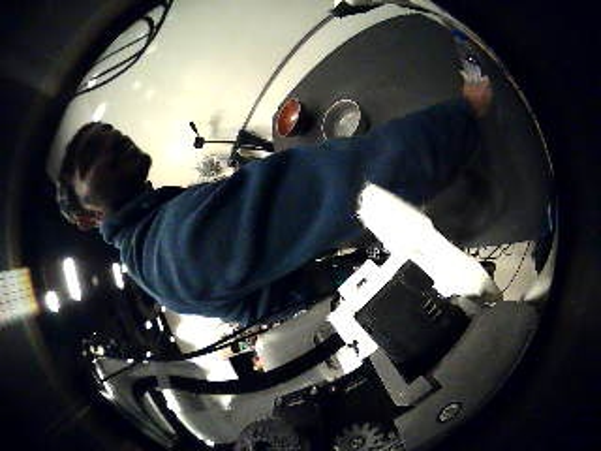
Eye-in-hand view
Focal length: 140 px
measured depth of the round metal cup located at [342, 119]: 0.402m
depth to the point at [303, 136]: 0.591m
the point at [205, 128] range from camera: 0.851m
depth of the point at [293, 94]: 0.628m
